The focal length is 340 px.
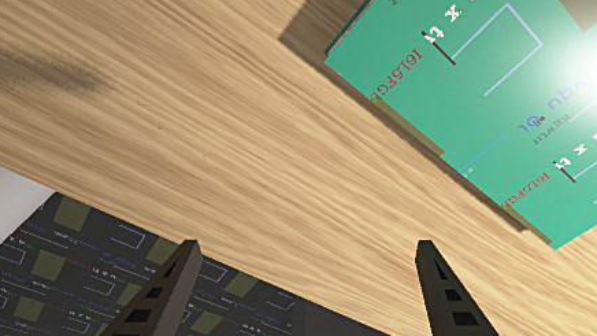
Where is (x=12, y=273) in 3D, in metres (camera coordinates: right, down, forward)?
(-1.218, 0.447, 1.589)

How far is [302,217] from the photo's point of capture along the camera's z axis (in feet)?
0.792

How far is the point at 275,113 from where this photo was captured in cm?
19.7

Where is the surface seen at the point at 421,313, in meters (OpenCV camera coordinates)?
(0.109, 0.127, 0.299)

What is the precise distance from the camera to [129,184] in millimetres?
231

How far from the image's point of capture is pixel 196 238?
0.841 feet

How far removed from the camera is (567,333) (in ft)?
1.018

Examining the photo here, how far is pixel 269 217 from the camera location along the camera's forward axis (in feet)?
0.796

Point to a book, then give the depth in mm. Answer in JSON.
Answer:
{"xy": [560, 55], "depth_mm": 153}

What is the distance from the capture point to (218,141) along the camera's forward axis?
21.0 cm

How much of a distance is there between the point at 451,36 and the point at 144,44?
152 millimetres

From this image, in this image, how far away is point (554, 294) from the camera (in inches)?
10.98
